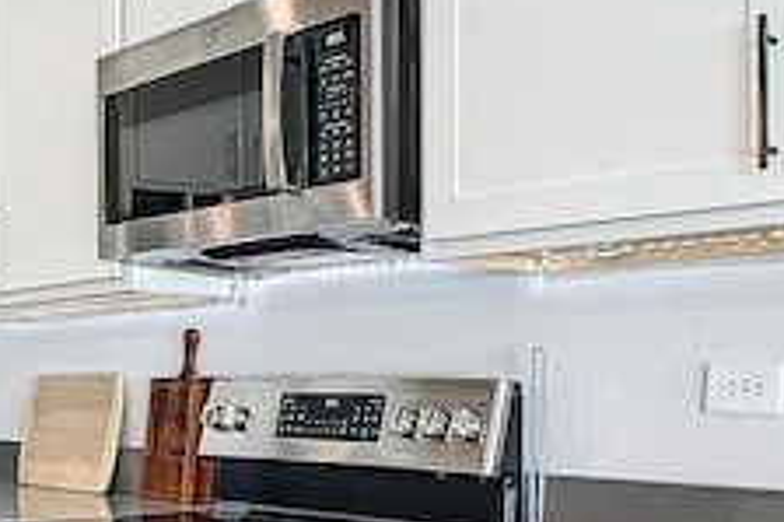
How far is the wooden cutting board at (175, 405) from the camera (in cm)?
279.5
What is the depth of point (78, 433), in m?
3.12
